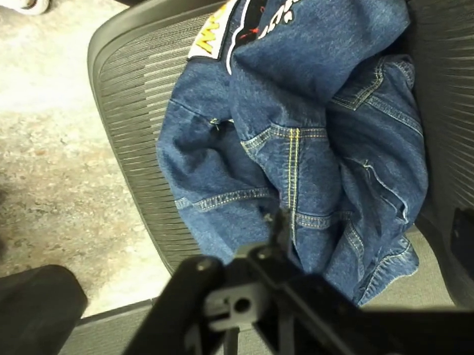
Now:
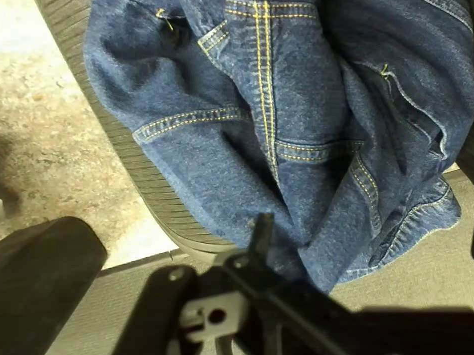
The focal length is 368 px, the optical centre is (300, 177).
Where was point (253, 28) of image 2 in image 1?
[288, 143]
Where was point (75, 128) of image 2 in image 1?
[72, 181]
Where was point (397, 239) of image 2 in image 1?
[371, 283]
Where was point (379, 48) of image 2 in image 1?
[362, 148]
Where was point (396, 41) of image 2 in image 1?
[373, 144]
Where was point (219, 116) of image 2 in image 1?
[255, 194]
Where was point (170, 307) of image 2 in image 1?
on the gripper
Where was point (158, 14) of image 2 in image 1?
[211, 121]
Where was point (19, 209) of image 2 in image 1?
[2, 257]
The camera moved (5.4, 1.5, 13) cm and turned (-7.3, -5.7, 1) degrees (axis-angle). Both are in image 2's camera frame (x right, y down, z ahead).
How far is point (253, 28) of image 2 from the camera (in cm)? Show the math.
Same point in image 1: (288, 143)
Lens distortion: small
Corrected for the turn = (288, 143) rotated by (7.3, 5.7, -1) degrees = (324, 95)
Parallax in x = 324 - 253 = 71 px
Pixels from centre = 324 - 300 = 24 px
Depth = (focal length · move right - pixels from centre · move ahead) / parallax = (368 · 5.4 - 24 · 13) / 71 = (1987.2 - 312) / 71 = 1675.2 / 71 = 23.6 cm
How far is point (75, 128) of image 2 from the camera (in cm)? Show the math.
Same point in image 1: (72, 181)
Lens distortion: small
Corrected for the turn = (72, 181) rotated by (7.3, 5.7, -1) degrees = (118, 138)
Parallax in x = 118 - 75 = 43 px
Pixels from centre = 118 - 300 = -182 px
Depth = (focal length · move right - pixels from centre · move ahead) / parallax = (368 · 5.4 - (-182) · 13) / 43 = (1987.2 - (-2366)) / 43 = 4353.2 / 43 = 101.2 cm
